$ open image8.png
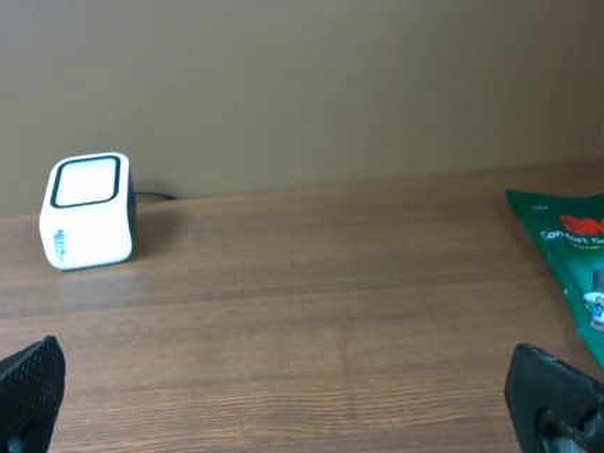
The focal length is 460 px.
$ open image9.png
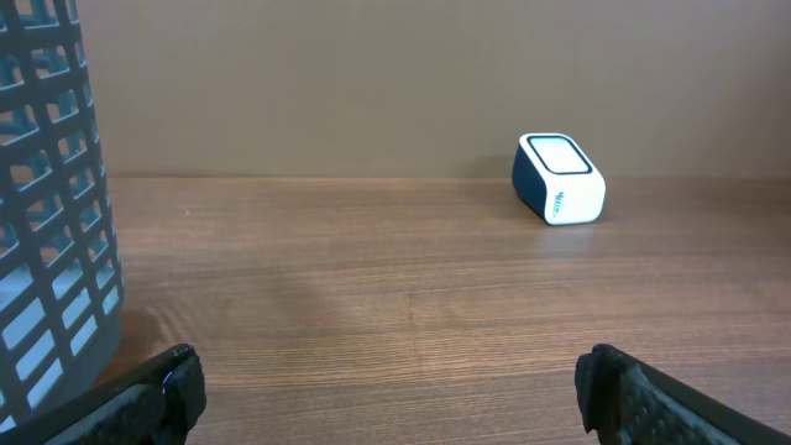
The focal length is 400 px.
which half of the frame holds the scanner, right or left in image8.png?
Left
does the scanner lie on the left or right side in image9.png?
Right
